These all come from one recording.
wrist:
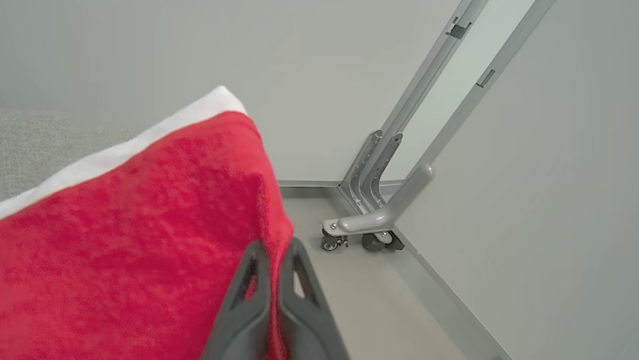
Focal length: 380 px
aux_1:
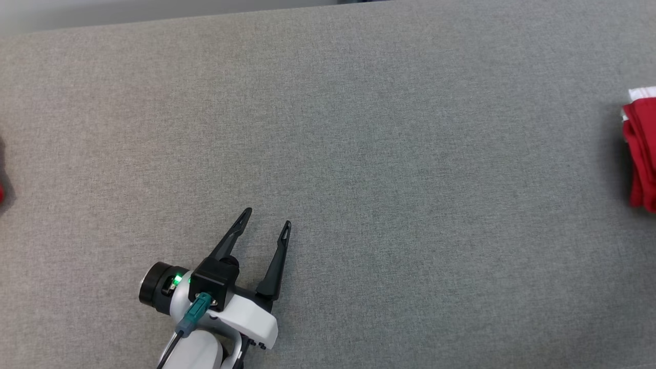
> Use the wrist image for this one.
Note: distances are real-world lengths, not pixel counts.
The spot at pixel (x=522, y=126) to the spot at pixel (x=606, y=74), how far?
As the crow flies, the spot at pixel (x=522, y=126) to the spot at pixel (x=606, y=74) is 4 inches.
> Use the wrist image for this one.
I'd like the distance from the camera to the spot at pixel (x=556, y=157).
Relative to the camera, the spot at pixel (x=556, y=157) sits at a depth of 22 inches.
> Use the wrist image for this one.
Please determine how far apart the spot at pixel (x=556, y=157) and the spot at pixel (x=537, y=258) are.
The Euclidean distance from the spot at pixel (x=556, y=157) to the spot at pixel (x=537, y=258) measures 6 inches.
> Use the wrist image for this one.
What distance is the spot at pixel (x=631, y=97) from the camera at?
The spot at pixel (x=631, y=97) has a depth from the camera of 20 inches.
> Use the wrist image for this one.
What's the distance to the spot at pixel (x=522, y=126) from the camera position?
Looking through the camera, the spot at pixel (x=522, y=126) is about 23 inches away.
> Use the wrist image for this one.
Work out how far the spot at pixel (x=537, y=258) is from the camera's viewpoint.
The scene depth at the spot at pixel (x=537, y=258) is 23 inches.
